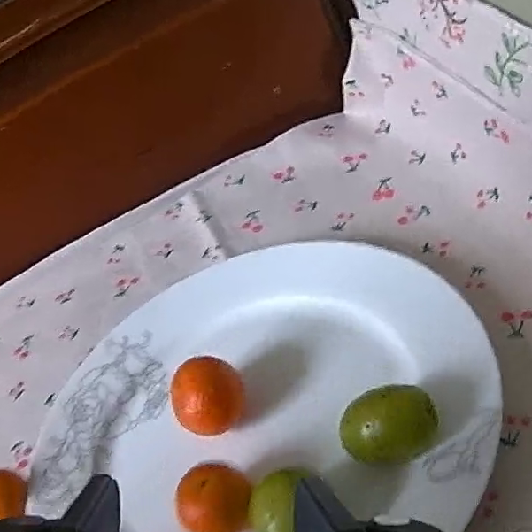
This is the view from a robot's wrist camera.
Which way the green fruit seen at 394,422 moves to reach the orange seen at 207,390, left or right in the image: left.
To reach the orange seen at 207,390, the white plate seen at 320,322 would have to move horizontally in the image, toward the left.
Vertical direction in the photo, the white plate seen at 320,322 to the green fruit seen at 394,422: down.
